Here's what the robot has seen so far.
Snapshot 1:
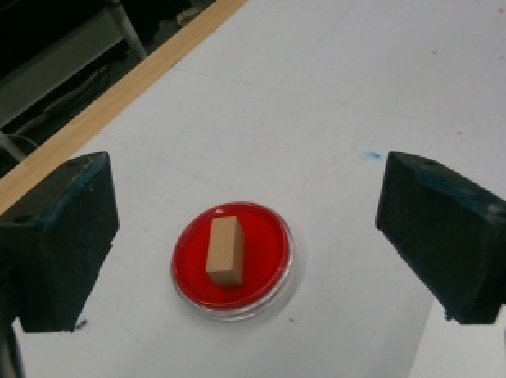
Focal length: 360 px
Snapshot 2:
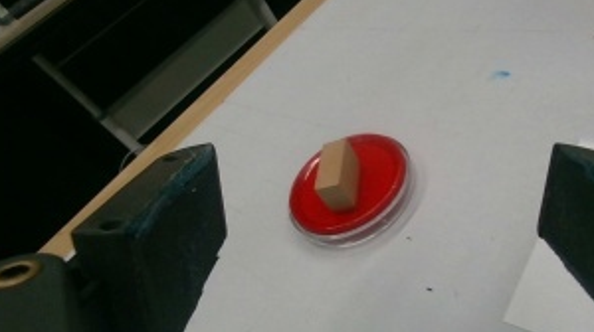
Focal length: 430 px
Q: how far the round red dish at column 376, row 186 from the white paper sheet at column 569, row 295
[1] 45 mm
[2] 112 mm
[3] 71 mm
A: [2]
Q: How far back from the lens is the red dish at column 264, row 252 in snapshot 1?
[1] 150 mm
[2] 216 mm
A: [2]
